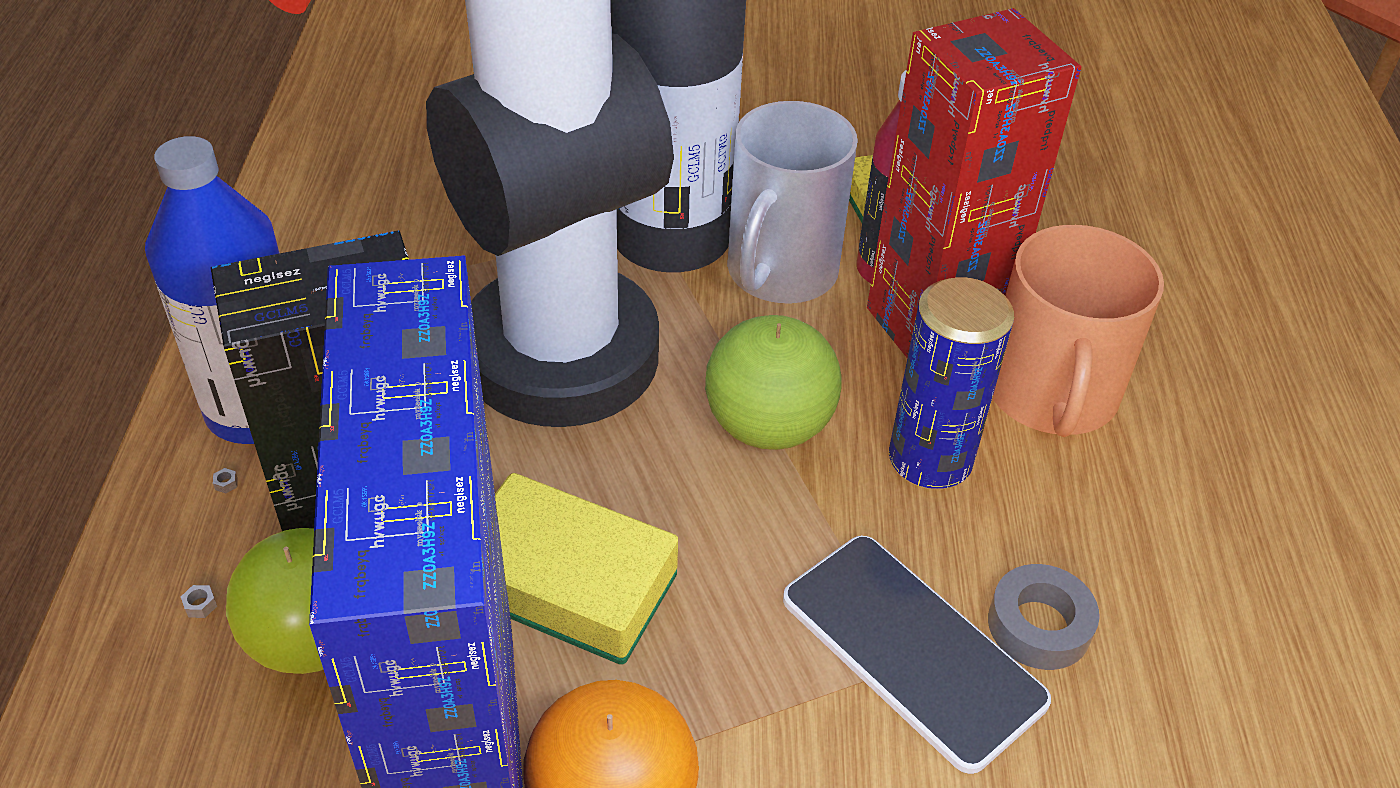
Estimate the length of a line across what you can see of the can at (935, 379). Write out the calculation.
True span ≈ 5.1 cm
Edges: (905, 372), (992, 394)
Span in the image = sqrt((992 - 905)^2 + (394 - 372)^2) = 90 px
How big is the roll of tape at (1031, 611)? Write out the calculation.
True span ≈ 5.7 cm
Edges: (993, 595), (1092, 637)
Span in the image = sqrt((1092 - 993)^2 + (637 - 595)^2) = 108 px
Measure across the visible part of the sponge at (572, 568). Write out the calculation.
True span ≈ 7.6 cm
Edges: (547, 633), (597, 505)
Span in the image = sqrt((597 - 547)^2 + (633 - 505)^2) = 137 px
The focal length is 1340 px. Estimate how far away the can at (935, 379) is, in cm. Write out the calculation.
Distance from the camera = focal length * true span / span in the image = 1340 * 5.1 / 90 = 75.9 cm
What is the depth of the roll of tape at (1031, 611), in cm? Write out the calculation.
Distance from the camera = focal length * true span / span in the image = 1340 * 5.7 / 108 = 70.7 cm
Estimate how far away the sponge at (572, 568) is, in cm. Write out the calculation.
Distance from the camera = focal length * true span / span in the image = 1340 * 7.6 / 137 = 74.3 cm
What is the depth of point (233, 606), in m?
0.684
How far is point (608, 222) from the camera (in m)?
0.785
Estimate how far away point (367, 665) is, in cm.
44.2
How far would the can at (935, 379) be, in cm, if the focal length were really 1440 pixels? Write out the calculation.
Distance from the camera = focal length * true span / span in the image = 1440 * 5.1 / 90 = 81.6 cm
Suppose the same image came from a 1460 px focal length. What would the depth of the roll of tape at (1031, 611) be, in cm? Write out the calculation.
Distance from the camera = focal length * true span / span in the image = 1460 * 5.7 / 108 = 77.1 cm
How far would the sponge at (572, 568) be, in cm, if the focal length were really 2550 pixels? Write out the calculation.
Distance from the camera = focal length * true span / span in the image = 2550 * 7.6 / 137 = 141.5 cm
